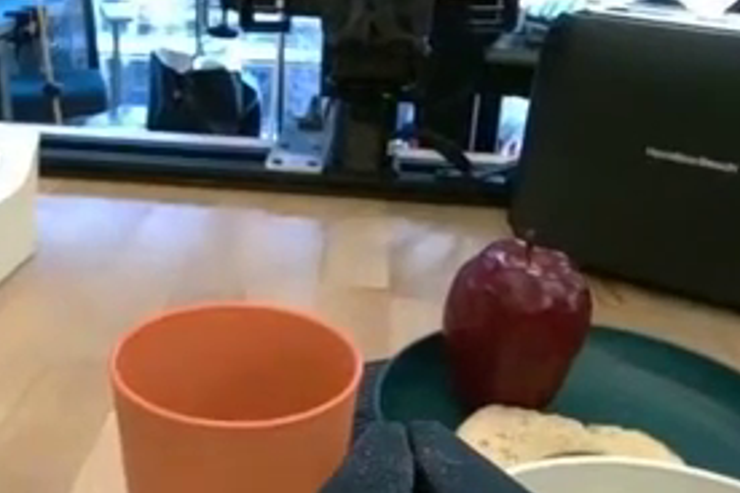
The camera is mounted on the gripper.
Please work out how wide the dark-red fruit is. Answer in inches. 2.6 in
In this picture, how far from the camera is the dark-red fruit (inches)? 15.2 in
Where along the depth axis is the teal plate, counting from the camera (inches)? 17.4 in
